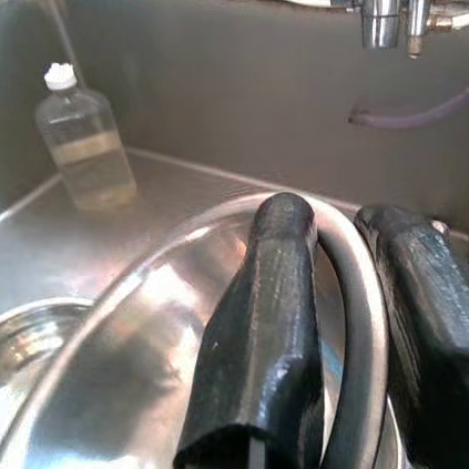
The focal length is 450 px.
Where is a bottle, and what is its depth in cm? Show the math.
Location: (75, 120)
Edges: (57, 64), (104, 208)
Apparent size = sqrt((104 - 57)**2 + (208 - 64)**2) = 151 px
True size ~ 16.6 cm
Distance = focal length * true size / apparent size = 450 * 16.6 / 151 = 49.5 cm
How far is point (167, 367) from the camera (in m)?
0.154
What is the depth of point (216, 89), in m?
0.479
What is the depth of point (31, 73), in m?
0.511
